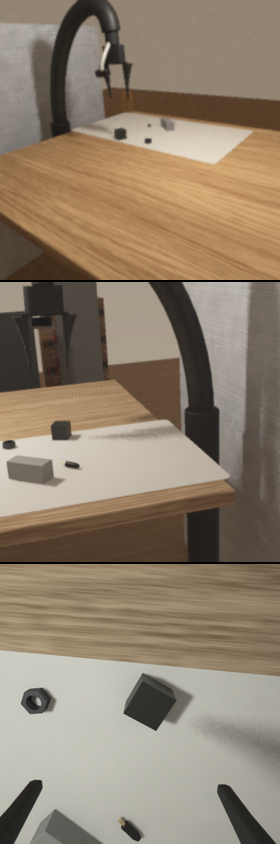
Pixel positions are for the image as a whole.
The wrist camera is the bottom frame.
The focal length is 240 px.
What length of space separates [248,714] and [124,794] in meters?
0.180

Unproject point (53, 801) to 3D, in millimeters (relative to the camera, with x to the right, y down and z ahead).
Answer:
(-116, 131, 314)

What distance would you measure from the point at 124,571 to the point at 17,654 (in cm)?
13.9

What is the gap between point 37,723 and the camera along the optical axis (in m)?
0.276

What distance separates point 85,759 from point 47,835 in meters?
0.103

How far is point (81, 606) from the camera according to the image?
0.234 meters

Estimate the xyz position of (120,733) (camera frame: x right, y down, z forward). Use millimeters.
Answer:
(-23, 35, 278)

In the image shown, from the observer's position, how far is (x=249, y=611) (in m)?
0.234

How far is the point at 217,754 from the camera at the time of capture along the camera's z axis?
28.6 cm

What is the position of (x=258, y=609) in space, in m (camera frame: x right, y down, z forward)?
(0.113, -0.091, 0.233)

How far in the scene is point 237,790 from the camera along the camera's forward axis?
0.303 m

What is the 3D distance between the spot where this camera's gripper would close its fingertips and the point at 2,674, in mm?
221

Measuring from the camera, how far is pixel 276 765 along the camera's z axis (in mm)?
290

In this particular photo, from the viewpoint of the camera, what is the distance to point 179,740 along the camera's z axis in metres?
0.280

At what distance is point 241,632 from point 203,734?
0.116 metres

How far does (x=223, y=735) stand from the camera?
27.8 cm

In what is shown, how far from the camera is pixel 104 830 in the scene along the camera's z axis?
0.329 meters

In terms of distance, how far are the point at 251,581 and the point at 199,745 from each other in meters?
0.175

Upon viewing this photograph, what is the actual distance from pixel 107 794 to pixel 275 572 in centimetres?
30.2
